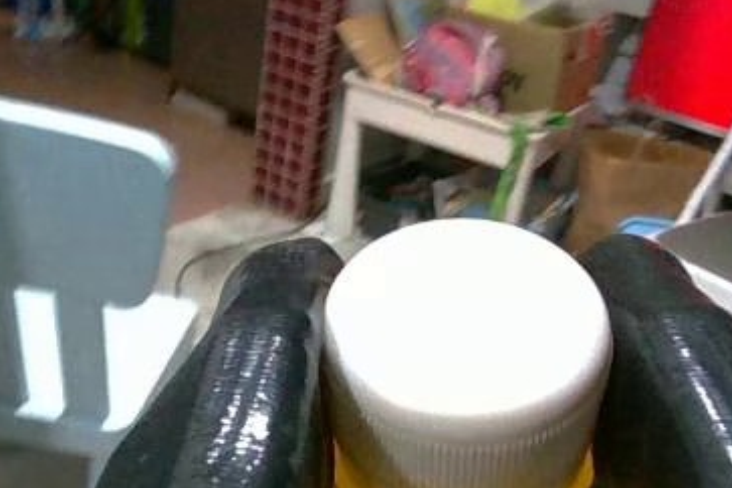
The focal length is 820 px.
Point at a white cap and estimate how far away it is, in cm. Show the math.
Pixel: (468, 329)
Endpoints: (331, 376), (605, 376)
Span in the image = 605 - 331 = 274 px
Real span ≈ 2.5 cm
Distance from the camera = focal length * real span / span in the image = 820 * 2.5 / 274 = 7.5 cm
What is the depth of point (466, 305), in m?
0.08
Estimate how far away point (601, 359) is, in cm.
7.2
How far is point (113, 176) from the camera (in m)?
0.73
